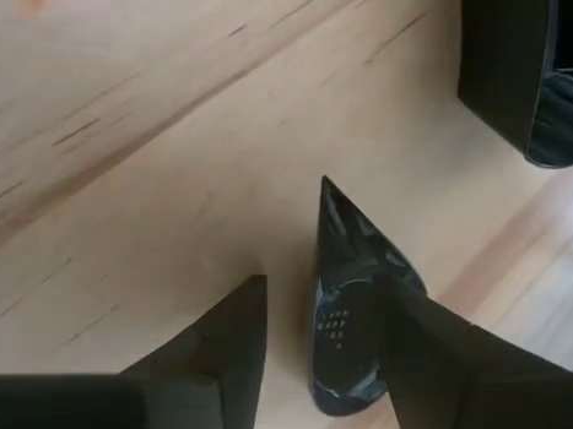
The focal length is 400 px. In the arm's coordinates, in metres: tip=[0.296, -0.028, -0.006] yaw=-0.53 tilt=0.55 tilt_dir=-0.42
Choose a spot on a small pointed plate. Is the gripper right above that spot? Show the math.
Small pointed plate: pixel (351, 294)
Spot straight below the gripper: (322, 290)
Error right in the image ≈ 0.002 m
Error up in the image ≈ 0.003 m
Image right, in the arm's axes = (cos(yaw), sin(yaw)) = (cos(-0.53), sin(-0.53)) = (0.863, -0.506)
Image up, in the arm's axes = (-sin(yaw), cos(yaw)) = (0.506, 0.863)
Move = error right × image right + error up × image up = 0.002 × (0.863, -0.506) + 0.003 × (0.506, 0.863) = (0.003, 0.002) m
New position = tip + move = (0.296, -0.028) + (0.003, 0.002) = (0.299, -0.026) m
Distance to move = √(0.003² + 0.002²) = 0.004 m
Lined up (within 0.02 m)? 0.004 < 0.02, so yes
